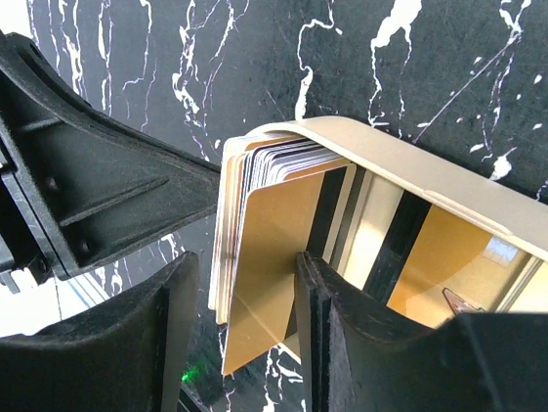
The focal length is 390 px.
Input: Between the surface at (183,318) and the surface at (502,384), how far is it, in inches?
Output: ~3.6in
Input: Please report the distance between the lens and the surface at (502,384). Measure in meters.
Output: The surface at (502,384) sits about 0.031m away.
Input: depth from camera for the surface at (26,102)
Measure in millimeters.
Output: Roughly 142mm.
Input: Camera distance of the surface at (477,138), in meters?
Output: I'd estimate 0.140m.
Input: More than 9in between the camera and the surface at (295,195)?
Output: nope
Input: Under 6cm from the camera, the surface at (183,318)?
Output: nope
